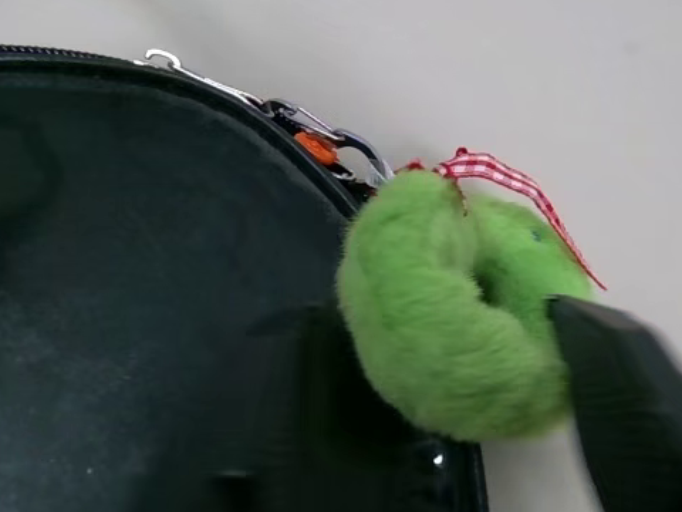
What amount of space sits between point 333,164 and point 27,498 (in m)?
0.095

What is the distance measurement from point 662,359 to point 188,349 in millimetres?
80

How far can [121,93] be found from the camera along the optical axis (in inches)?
5.13

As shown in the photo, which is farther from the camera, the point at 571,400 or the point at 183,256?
the point at 183,256

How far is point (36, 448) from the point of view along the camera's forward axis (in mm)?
92

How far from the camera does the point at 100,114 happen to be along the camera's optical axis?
127mm

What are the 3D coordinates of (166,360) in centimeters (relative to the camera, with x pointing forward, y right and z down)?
(10.4, -3.2, 1.9)

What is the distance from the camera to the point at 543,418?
0.089 meters

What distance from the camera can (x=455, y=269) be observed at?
3.94 inches

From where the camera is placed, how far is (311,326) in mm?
92

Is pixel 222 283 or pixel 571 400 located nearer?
pixel 571 400

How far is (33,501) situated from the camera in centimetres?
9.5

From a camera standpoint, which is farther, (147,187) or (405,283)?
(147,187)

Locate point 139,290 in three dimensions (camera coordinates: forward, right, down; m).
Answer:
(0.109, -0.038, 0.007)

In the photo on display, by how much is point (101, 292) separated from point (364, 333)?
5.0 centimetres

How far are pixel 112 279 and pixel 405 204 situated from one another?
0.057m

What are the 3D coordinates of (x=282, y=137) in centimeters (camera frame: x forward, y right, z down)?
(13.4, -1.4, -2.8)

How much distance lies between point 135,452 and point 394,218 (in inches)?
2.36

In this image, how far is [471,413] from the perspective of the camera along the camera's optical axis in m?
0.086

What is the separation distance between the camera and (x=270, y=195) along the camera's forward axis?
0.425ft

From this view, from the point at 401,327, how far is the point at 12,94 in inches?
3.82
